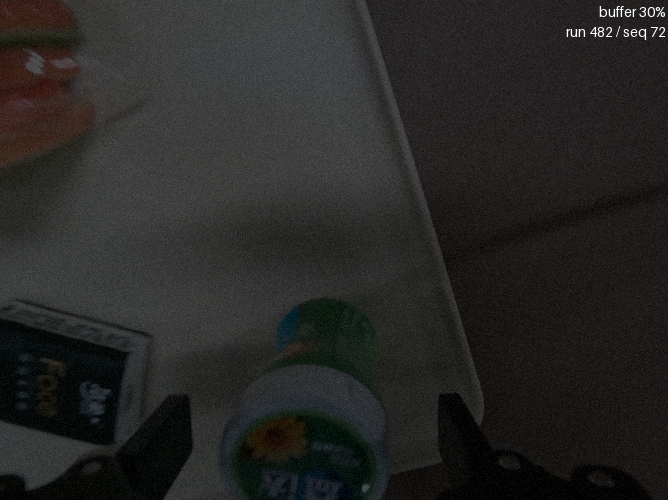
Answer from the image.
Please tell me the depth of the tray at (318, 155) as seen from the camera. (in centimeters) 18.5
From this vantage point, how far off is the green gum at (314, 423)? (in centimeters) 12.5
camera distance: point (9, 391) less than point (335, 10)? no
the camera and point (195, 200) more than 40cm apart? no
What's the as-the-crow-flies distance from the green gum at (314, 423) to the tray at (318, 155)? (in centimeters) 11.1
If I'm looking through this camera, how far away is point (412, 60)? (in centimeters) 17.3
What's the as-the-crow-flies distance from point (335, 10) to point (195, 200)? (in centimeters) 10.1
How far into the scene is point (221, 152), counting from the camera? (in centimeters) 18.8
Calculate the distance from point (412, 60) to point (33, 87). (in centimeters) 14.8
